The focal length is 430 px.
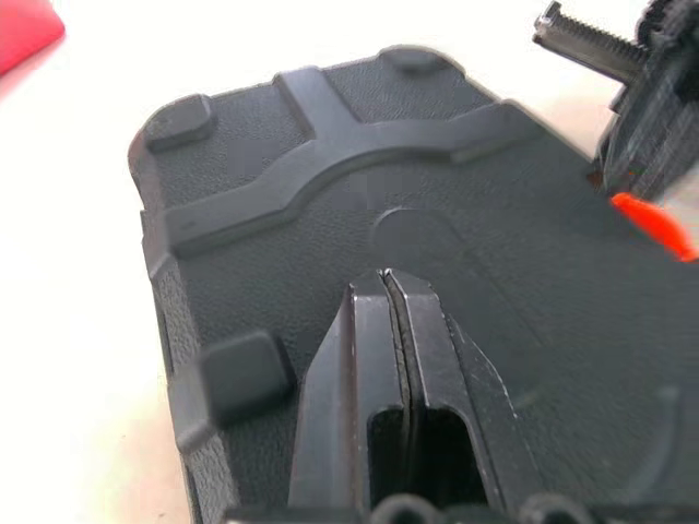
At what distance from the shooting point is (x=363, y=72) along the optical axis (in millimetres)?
182

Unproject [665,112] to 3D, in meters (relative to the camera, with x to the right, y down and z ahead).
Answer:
(0.100, -0.048, 0.135)

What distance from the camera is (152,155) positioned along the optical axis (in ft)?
0.54

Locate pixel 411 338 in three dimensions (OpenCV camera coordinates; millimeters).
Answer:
(10, 12, 71)

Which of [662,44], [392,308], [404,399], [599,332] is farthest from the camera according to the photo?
[662,44]

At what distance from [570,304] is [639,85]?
0.09 meters

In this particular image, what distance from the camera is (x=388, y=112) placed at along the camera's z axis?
0.16 m

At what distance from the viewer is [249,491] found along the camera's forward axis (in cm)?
8.7

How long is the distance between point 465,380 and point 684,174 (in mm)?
114

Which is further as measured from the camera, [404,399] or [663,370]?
[663,370]

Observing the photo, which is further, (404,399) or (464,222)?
(464,222)

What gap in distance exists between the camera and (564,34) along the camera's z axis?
0.16 m

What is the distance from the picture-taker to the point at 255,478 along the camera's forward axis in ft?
0.29

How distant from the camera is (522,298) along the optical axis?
11.3cm

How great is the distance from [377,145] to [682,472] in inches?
4.66

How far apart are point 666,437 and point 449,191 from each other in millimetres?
84

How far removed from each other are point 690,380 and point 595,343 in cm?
2.0

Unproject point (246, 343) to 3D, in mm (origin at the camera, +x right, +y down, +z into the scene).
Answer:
(-25, 19, 106)

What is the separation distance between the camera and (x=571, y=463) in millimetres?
87

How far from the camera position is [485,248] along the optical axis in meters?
0.12

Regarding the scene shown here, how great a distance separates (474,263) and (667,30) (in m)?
0.10

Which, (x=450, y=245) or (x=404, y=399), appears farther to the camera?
(x=450, y=245)

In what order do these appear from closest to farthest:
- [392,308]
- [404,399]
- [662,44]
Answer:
[404,399] → [392,308] → [662,44]
